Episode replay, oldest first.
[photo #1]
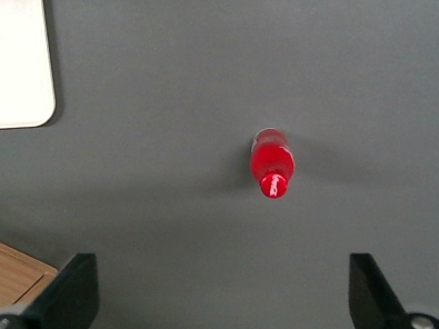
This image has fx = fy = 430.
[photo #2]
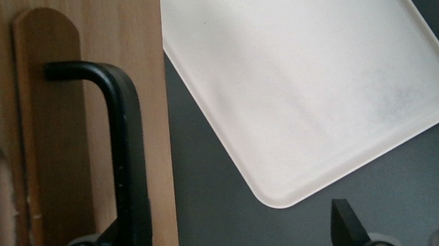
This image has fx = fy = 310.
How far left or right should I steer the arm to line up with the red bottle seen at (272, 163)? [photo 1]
Just about 0.037 m to the right.
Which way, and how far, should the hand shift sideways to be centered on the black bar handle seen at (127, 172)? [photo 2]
For the black bar handle seen at (127, 172): 0.038 m to the left.
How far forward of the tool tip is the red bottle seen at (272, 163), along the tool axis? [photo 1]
Approx. 0.304 m.
